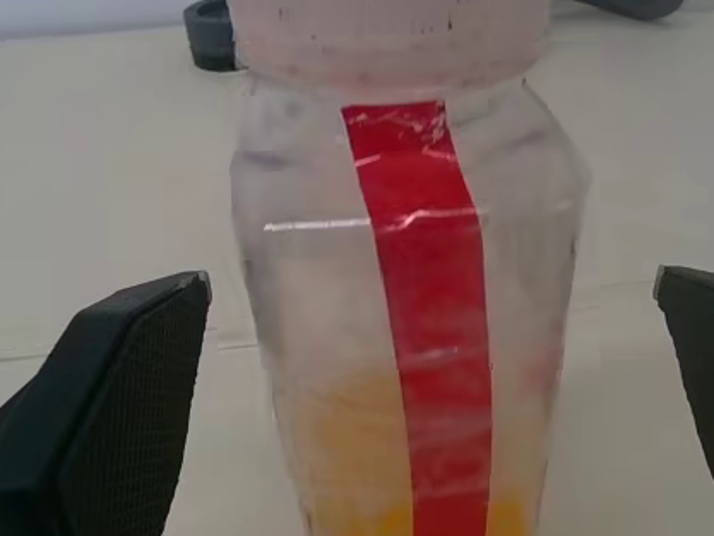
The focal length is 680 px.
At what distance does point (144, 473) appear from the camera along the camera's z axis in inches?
2.97

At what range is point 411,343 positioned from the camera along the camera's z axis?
0.268 ft

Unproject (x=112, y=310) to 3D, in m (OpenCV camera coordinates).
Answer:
(-0.028, 0.005, 0.078)

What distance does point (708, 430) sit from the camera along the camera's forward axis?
0.09 metres

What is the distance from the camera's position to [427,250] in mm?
75

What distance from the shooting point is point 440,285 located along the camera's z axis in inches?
3.06

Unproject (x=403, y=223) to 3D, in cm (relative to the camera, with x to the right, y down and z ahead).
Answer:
(0.5, -0.5, 7.4)

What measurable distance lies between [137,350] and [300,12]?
4.0 cm

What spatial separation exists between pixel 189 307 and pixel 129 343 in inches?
0.78

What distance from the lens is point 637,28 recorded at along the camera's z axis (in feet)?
1.63

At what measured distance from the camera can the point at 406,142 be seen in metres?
0.07

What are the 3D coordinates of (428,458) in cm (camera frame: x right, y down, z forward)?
(1.0, 2.5, 9.1)

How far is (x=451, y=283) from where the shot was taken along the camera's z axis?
0.08 metres

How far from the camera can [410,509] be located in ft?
0.32
